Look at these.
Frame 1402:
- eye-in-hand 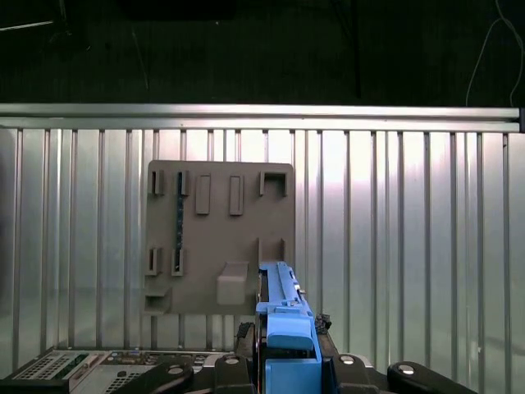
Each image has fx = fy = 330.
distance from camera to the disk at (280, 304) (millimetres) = 154
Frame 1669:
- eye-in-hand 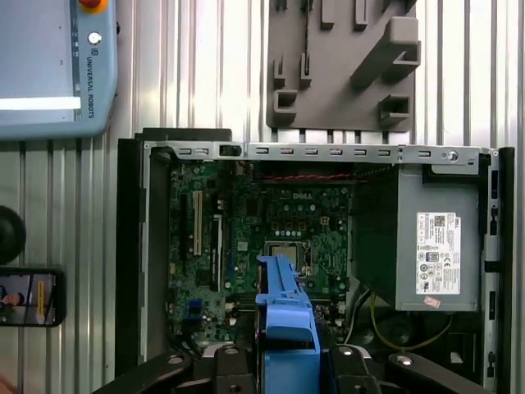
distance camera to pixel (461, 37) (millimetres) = 467
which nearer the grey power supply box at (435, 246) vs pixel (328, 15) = grey power supply box at (435, 246)
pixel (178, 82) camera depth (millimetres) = 459
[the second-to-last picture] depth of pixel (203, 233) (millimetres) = 458
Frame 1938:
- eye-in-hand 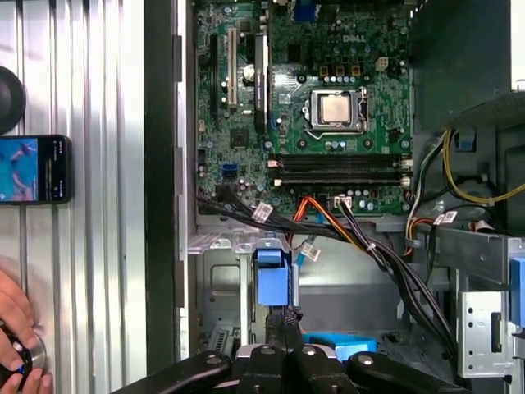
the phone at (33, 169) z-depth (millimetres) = 371
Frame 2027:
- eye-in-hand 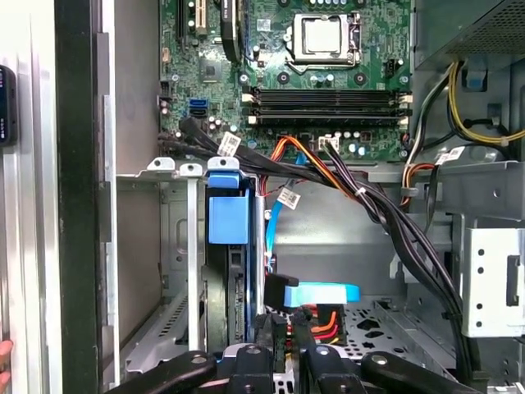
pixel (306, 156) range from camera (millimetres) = 274
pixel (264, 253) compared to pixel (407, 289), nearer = pixel (264, 253)
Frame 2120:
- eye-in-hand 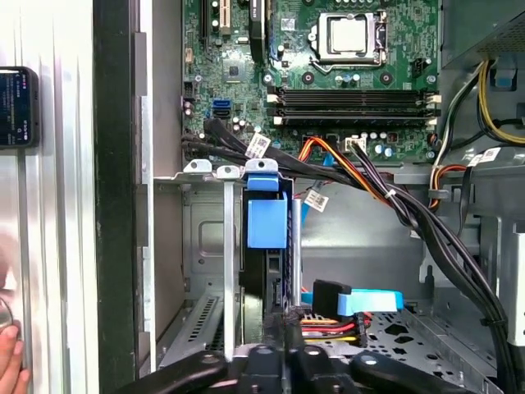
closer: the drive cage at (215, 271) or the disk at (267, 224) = disk
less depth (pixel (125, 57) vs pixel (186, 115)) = pixel (125, 57)
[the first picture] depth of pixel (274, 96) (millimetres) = 1292
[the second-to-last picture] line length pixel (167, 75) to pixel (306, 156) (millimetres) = 159
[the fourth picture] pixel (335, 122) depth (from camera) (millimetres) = 299
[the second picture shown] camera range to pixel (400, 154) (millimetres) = 293
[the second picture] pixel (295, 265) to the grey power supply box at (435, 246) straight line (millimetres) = 185
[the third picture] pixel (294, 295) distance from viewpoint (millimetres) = 239
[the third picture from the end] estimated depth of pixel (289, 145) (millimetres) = 370
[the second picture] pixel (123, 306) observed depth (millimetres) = 286
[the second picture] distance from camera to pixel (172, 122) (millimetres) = 458
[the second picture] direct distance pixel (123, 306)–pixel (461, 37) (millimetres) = 560
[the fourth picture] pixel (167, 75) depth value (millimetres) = 313
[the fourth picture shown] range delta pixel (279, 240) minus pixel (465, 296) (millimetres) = 157
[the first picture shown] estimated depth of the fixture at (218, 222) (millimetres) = 458
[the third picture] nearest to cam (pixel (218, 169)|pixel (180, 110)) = pixel (180, 110)
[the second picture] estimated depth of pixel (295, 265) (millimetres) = 440
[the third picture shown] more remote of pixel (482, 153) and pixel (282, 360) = pixel (482, 153)
